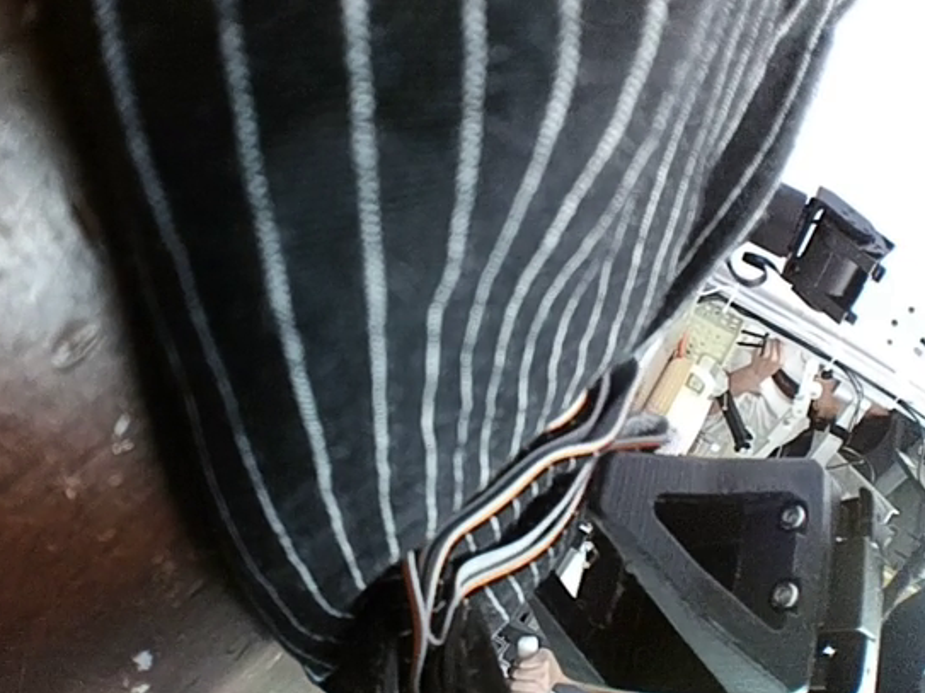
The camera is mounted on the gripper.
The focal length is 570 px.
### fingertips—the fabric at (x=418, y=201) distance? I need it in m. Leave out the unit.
0.082

